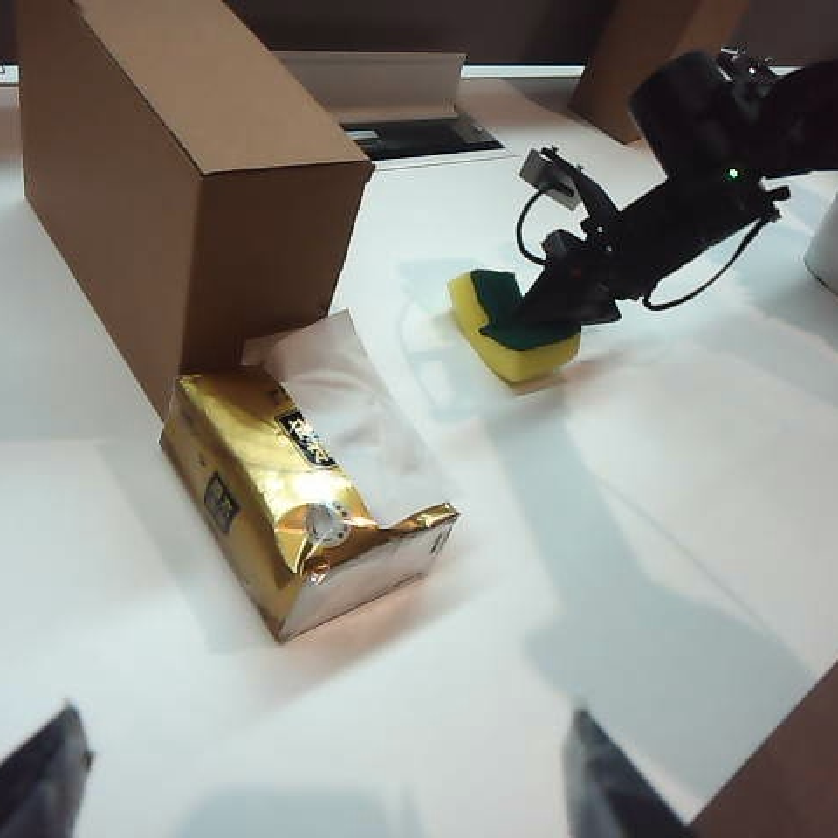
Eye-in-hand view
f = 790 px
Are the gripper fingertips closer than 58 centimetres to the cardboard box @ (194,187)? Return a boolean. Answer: true
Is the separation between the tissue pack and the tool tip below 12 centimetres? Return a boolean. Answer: false
